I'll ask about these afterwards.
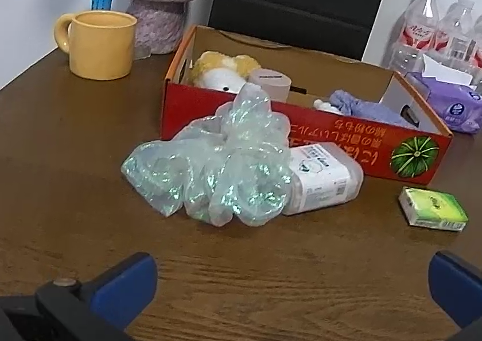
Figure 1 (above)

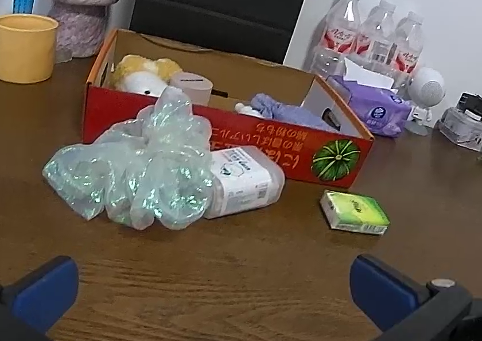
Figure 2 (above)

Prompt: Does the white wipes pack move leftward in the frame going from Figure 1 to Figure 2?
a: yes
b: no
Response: a

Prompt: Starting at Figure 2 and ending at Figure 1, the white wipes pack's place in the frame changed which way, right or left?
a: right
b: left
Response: a

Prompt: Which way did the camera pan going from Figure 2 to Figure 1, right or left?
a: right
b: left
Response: b

